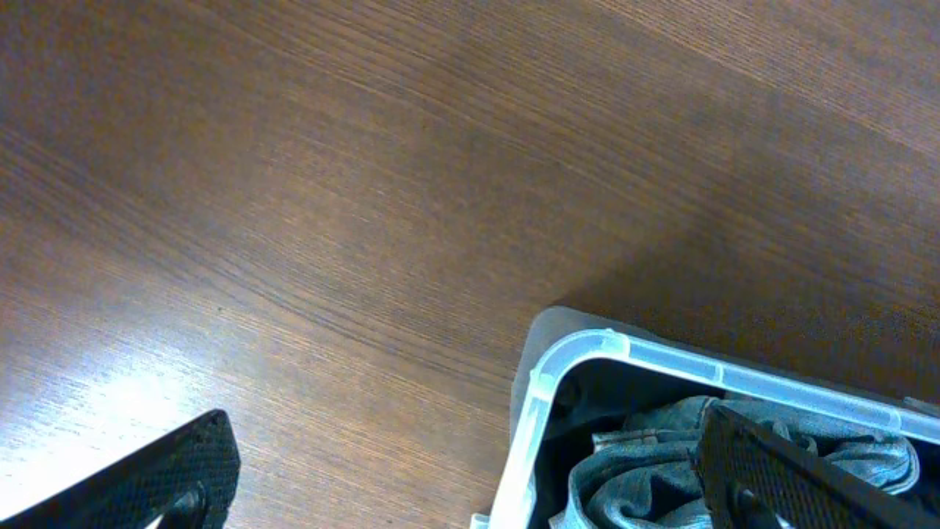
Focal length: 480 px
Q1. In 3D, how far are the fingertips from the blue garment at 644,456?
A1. Close to 16.0 cm.

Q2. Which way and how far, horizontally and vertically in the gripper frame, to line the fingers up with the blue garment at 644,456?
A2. You'd move 8.1 cm to the right and 10.5 cm down.

